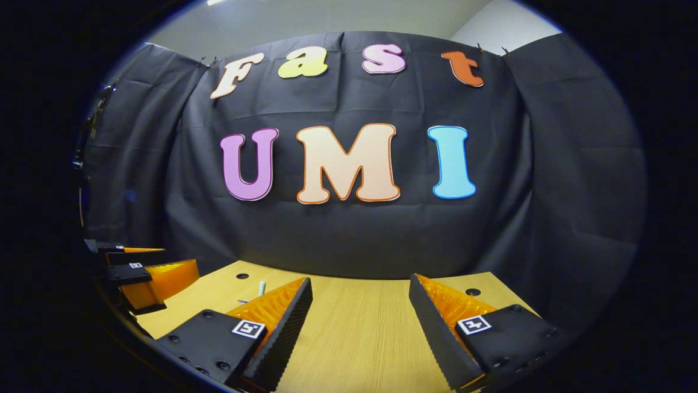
the spot at pixel (429, 235) distance from lens: 630 mm
shallower of the spot at pixel (458, 277) and the spot at pixel (432, 335): the spot at pixel (432, 335)
estimated depth of the spot at pixel (208, 255): 746 mm
the spot at pixel (220, 302) depth from viewpoint: 424 mm
the spot at pixel (218, 241) minus the spot at pixel (518, 185) depth: 189 mm
